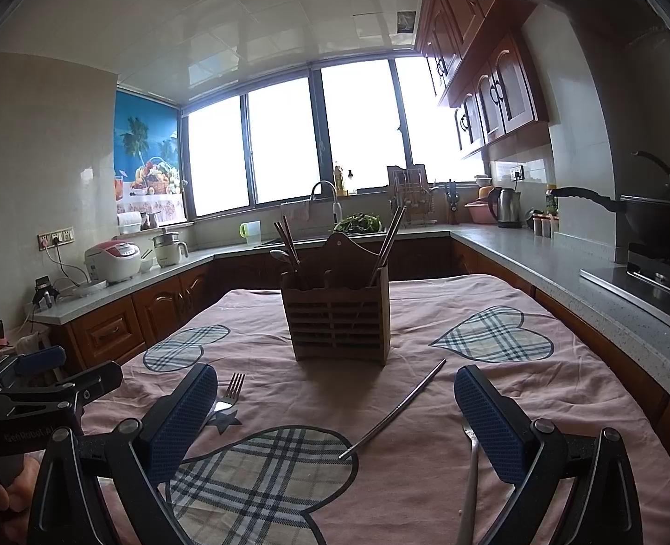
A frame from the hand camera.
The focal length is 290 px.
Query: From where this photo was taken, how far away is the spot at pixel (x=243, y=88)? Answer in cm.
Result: 209.5 centimetres or so.
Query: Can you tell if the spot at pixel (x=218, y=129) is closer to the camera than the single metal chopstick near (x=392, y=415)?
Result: no
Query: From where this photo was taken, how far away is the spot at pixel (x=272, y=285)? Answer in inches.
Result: It's about 66.0 inches away.
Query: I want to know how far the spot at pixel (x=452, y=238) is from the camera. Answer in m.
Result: I'd estimate 1.372 metres.
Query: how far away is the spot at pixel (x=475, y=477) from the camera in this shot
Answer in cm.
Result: I'd say 17.1 centimetres.
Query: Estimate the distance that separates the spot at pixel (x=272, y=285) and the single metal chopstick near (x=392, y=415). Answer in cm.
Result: It's about 147.0 centimetres.
